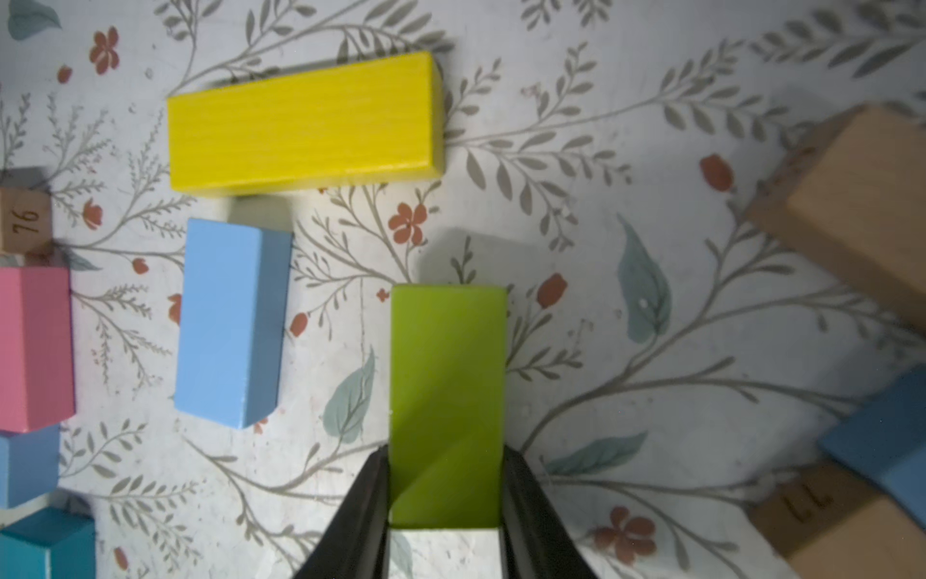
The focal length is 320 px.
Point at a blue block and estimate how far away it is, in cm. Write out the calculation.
Position in the image: (236, 278)
Endpoints: (222, 424), (240, 225)
Apparent span = sqrt((240 - 222)^2 + (424 - 225)^2) = 200 px
Actual span: about 5.9 cm
Depth = focal length * actual span / apparent span = 320 * 5.9 / 200 = 9.4 cm
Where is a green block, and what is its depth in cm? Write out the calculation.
Position in the image: (448, 322)
Endpoints: (390, 406), (503, 408)
Apparent span = sqrt((503 - 390)^2 + (408 - 406)^2) = 113 px
Actual span: about 3.0 cm
Depth = focal length * actual span / apparent span = 320 * 3.0 / 113 = 8.5 cm
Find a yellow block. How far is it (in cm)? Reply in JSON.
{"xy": [345, 125], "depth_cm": 9.1}
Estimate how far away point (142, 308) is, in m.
0.129
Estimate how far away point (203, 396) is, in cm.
10.5
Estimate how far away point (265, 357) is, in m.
0.107
